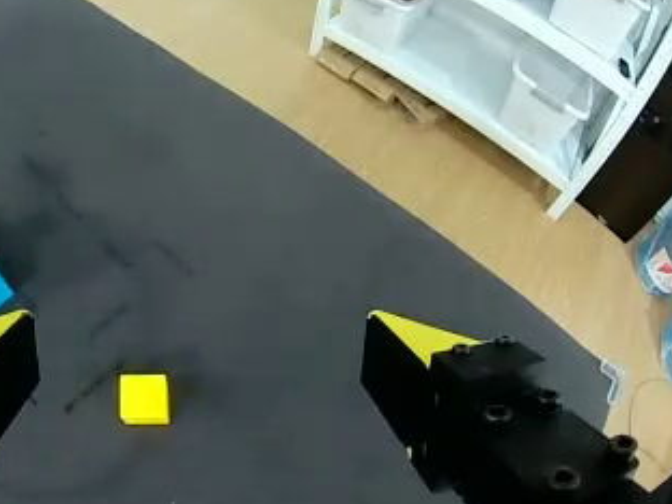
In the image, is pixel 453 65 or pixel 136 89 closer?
pixel 136 89

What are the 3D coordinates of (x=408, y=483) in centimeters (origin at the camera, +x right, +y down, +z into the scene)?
(6.4, 17.6, 31.2)

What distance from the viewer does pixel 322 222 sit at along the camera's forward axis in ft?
1.337

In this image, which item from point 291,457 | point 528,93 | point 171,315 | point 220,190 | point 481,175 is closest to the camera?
point 291,457

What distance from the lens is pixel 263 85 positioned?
1.507m

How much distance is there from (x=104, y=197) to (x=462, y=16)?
173.9cm

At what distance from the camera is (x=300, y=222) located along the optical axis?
0.402m

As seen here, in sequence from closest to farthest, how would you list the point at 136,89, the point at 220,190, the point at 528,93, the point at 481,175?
the point at 220,190 < the point at 136,89 < the point at 528,93 < the point at 481,175

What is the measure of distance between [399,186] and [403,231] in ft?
3.311

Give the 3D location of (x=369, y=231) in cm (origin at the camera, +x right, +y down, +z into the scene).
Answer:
(3.0, -1.8, 41.4)

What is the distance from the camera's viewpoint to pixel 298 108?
1.484 m

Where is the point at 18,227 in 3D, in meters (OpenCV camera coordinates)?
(-0.272, -0.011, 0.327)

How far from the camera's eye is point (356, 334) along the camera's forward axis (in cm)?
36.4

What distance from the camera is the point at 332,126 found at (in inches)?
58.07

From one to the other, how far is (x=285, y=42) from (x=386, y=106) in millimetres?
494

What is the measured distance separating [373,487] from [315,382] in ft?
0.313

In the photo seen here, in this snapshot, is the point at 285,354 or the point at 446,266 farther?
the point at 446,266

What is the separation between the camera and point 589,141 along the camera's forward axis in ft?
4.814

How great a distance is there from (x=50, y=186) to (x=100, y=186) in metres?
0.049

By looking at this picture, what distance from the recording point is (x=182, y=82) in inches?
17.95

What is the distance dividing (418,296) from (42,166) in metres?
0.368

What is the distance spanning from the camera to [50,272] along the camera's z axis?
12.53 inches
